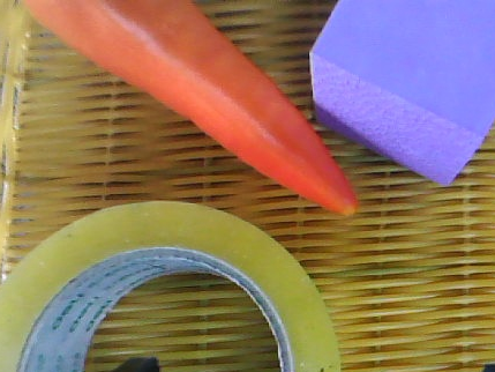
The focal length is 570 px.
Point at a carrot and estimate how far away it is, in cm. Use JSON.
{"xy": [159, 45], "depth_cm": 19.2}
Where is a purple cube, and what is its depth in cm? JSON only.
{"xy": [415, 75], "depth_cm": 17.3}
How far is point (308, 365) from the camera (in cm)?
16.9
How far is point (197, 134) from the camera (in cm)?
23.2
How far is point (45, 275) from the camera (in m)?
0.17
